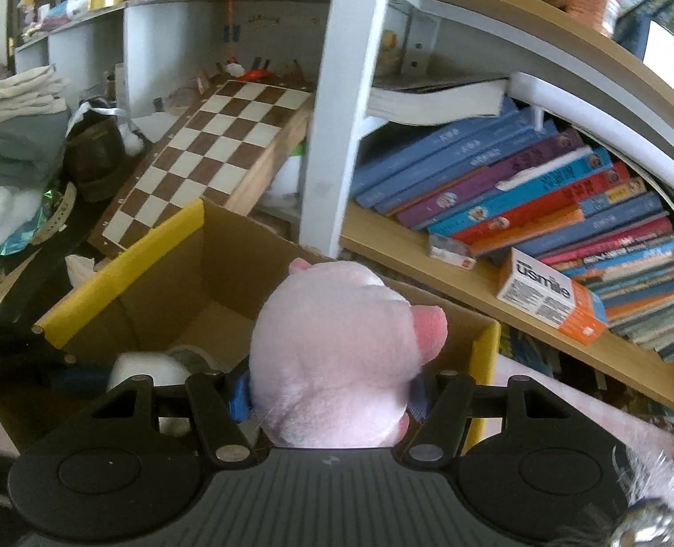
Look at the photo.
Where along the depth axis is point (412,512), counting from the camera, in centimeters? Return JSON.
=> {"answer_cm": 4.1}
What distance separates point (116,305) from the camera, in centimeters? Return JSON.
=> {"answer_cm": 18.5}
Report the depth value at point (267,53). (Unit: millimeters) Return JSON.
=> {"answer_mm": 523}
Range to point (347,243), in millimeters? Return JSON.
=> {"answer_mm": 366}
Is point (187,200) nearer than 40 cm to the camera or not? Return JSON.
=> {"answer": true}
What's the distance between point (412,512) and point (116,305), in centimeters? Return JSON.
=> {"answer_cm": 21.6}
